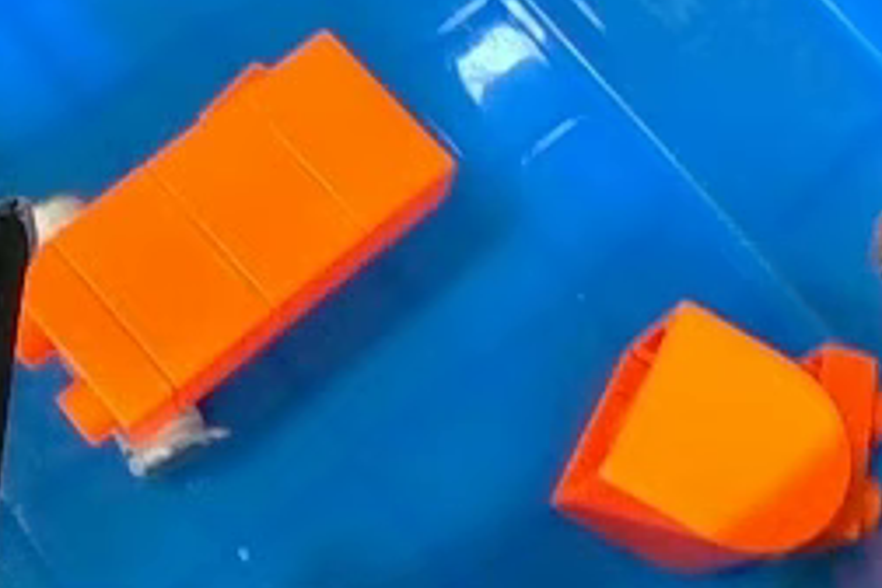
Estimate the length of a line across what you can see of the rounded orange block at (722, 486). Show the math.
True size: about 3.2 cm
Edge pixels: (699, 566), (764, 341)
Size in the image = sqrt((764 - 699)^2 + (566 - 341)^2) = 234 px
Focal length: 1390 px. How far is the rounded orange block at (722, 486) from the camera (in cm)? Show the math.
Depth = focal length * true size / size in the image = 1390 * 3.2 / 234 = 19.0 cm
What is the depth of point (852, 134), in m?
0.194
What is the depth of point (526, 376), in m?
0.214
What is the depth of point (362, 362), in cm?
21.3
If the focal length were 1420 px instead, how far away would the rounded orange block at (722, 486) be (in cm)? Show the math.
Depth = focal length * true size / size in the image = 1420 * 3.2 / 234 = 19.4 cm
